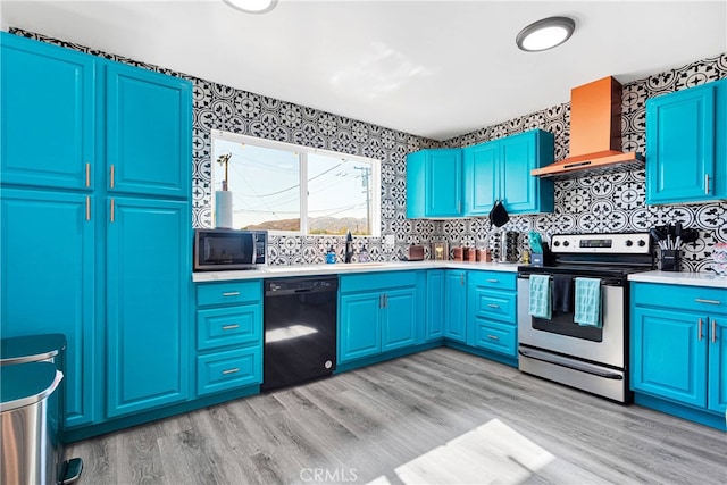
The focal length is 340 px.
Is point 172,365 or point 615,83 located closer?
point 172,365

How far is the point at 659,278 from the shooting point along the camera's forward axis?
222 centimetres

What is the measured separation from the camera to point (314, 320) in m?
2.74

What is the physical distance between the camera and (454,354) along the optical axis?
3.47 meters

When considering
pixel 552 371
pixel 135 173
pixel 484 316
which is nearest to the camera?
pixel 135 173

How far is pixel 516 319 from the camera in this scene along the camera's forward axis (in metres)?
3.04

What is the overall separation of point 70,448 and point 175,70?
259cm

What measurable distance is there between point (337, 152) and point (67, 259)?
2.48m

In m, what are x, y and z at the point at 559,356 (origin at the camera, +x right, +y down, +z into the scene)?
(1.56, 0.90, 2.72)

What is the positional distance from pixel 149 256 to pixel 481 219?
3339 millimetres

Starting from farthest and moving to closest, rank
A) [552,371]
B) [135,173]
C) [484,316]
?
[484,316]
[552,371]
[135,173]

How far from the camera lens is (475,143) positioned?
4160 millimetres

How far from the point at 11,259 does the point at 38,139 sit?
24.6 inches

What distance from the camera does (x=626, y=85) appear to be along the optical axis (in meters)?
2.90

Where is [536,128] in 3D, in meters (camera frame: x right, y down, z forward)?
(1.69, -1.11, 3.34)

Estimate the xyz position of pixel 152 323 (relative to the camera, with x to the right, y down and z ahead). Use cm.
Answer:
(-128, 49, 207)

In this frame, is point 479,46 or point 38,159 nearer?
point 38,159

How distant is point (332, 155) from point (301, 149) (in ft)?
1.23

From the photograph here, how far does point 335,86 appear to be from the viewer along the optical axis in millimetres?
2898

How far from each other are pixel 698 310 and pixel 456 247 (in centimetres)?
240

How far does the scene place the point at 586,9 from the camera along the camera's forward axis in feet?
6.34

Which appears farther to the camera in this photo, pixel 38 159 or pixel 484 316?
pixel 484 316

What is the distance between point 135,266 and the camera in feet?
6.63
